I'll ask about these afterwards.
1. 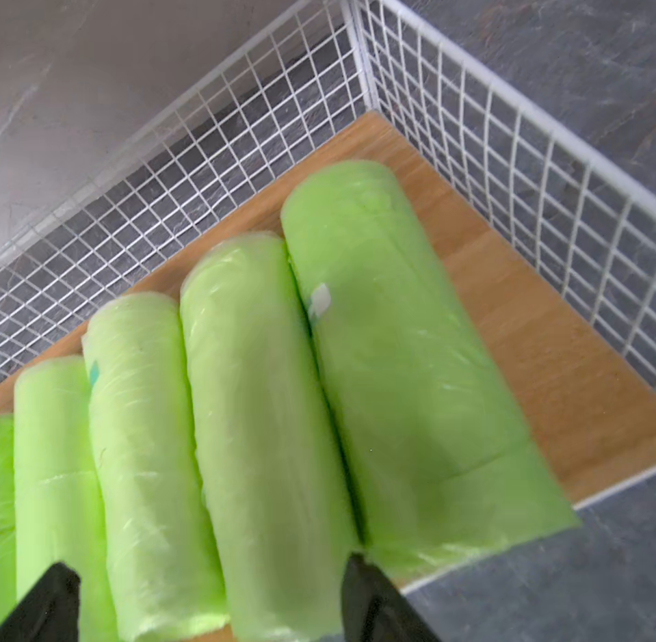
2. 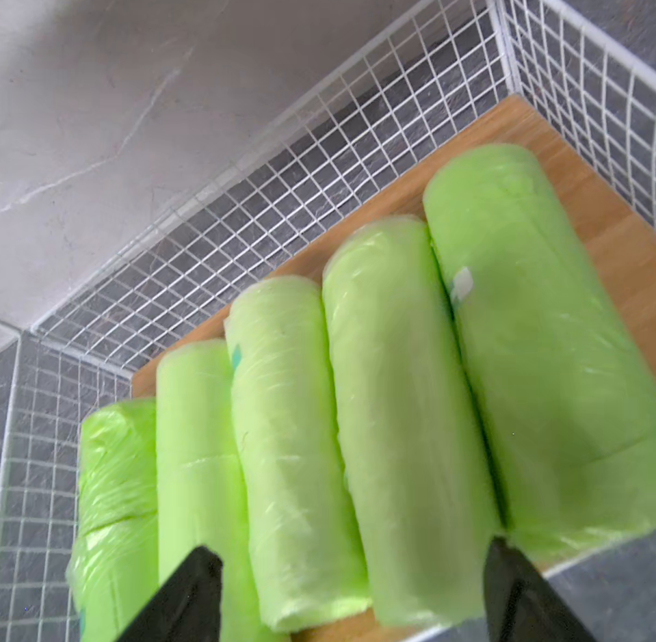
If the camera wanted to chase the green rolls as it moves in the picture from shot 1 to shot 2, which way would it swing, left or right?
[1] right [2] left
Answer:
1
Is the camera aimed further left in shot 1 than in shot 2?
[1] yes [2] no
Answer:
2
